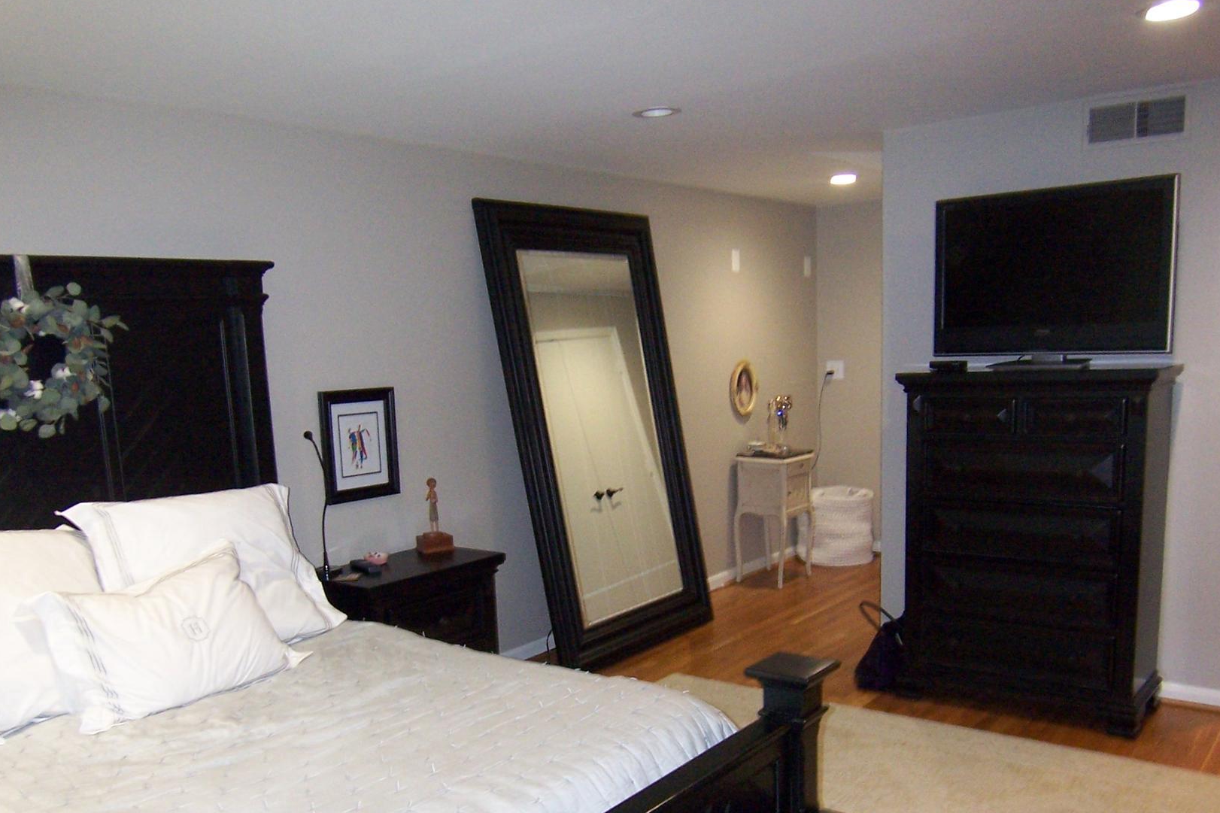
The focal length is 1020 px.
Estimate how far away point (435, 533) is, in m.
4.457
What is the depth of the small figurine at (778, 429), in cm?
642.9
